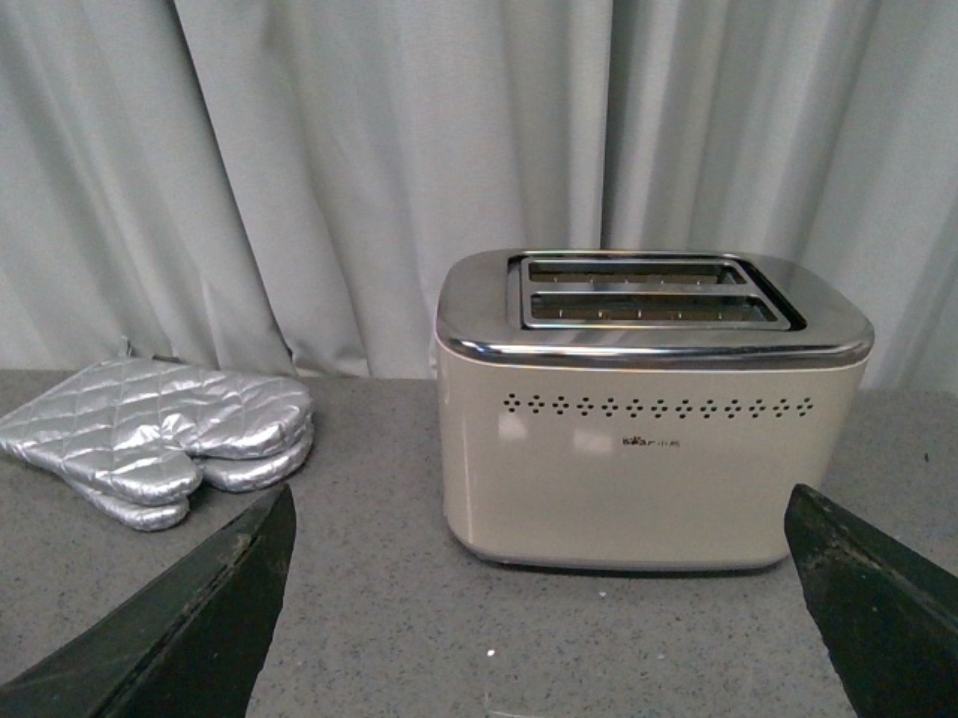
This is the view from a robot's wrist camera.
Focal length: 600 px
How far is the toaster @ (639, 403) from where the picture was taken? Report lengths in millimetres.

321

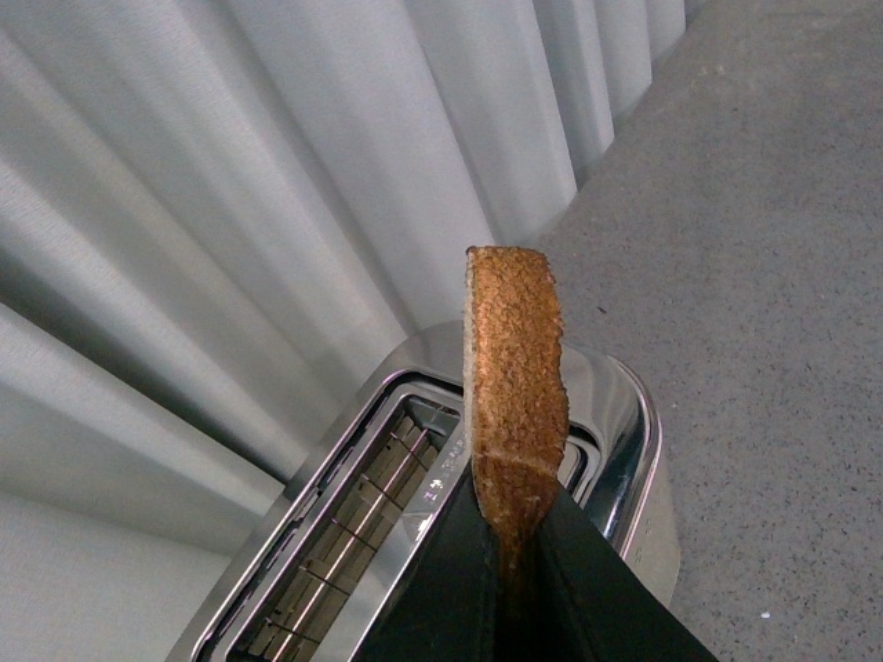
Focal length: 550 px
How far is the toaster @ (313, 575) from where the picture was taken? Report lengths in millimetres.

247

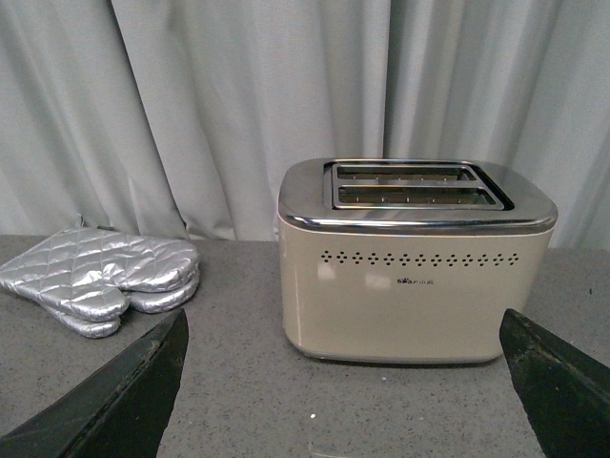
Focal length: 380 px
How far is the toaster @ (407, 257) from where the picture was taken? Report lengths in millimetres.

321

